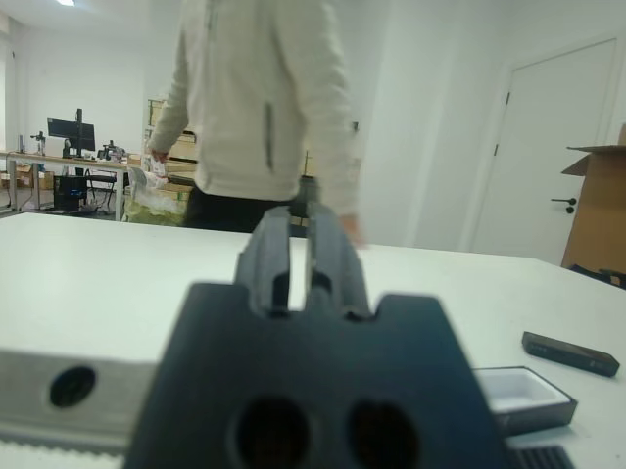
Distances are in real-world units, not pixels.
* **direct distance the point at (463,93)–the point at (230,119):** 322.2 centimeters
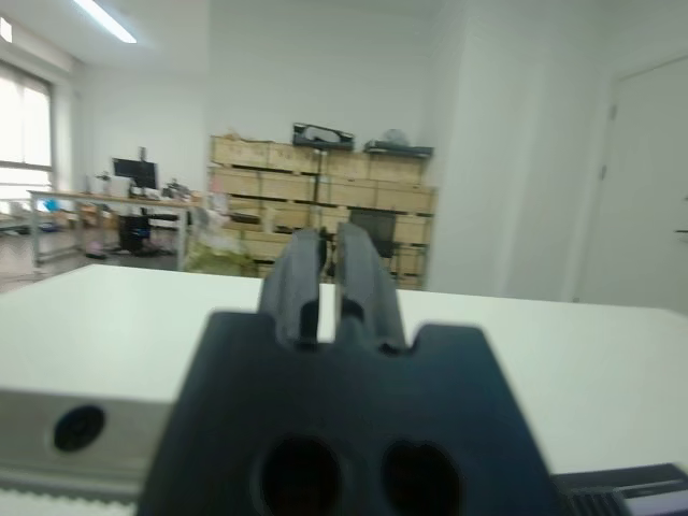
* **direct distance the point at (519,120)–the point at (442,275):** 157.8 centimeters
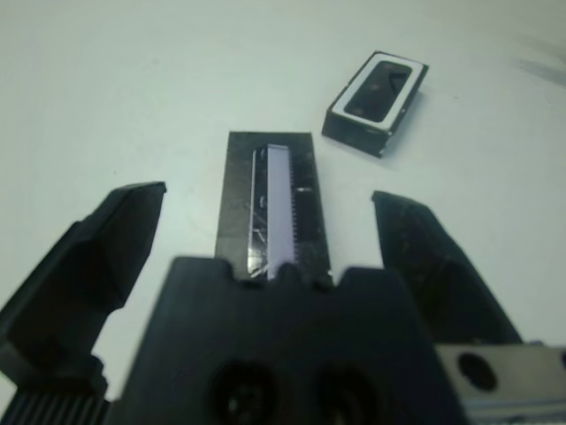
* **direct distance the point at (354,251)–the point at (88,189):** 18.3 centimeters
